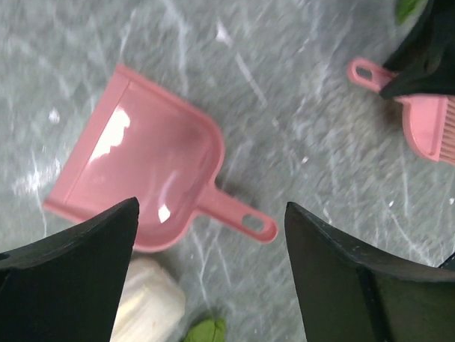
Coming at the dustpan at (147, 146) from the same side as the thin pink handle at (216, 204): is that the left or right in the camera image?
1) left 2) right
2
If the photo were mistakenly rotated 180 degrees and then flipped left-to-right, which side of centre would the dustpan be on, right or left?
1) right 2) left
2
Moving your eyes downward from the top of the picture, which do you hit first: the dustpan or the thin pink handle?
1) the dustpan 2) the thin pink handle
1
